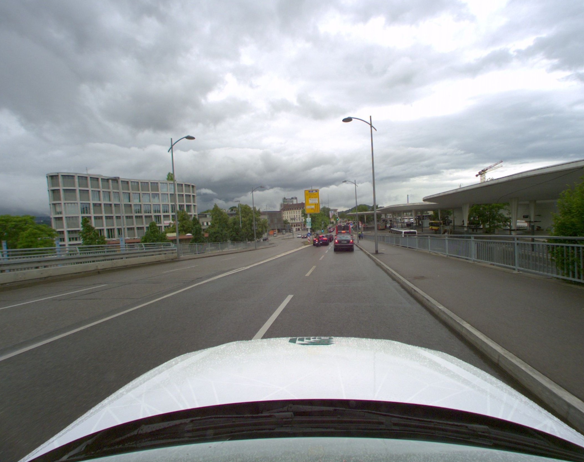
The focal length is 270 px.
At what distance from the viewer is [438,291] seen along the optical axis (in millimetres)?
5877

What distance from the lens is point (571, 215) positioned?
5.22m

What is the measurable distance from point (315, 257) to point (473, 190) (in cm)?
1404

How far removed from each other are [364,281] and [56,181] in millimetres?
93368

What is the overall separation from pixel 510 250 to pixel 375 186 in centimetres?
1024

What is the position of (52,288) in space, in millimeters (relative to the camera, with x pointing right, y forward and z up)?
(-7599, 9107, -1819)

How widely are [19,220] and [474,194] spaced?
6665 cm

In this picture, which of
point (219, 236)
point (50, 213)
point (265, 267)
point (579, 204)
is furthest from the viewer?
point (50, 213)

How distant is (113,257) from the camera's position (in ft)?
46.0

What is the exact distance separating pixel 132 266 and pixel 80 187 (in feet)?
263

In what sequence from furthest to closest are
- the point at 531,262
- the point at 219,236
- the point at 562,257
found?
the point at 219,236, the point at 531,262, the point at 562,257

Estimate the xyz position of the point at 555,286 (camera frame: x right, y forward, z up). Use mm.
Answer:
(5330, 5150, -1100)

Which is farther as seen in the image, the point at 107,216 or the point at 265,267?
the point at 107,216

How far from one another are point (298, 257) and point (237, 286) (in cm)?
948

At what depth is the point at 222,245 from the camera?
31354 mm

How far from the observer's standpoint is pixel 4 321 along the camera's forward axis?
17.3ft

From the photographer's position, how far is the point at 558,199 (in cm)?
575

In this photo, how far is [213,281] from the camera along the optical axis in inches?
346

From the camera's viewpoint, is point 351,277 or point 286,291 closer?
point 286,291

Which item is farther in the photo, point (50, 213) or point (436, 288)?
point (50, 213)

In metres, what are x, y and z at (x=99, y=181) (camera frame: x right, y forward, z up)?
(-54.75, 81.34, 14.05)

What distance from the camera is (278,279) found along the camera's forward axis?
8852mm

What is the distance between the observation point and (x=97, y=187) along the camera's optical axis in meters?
81.1
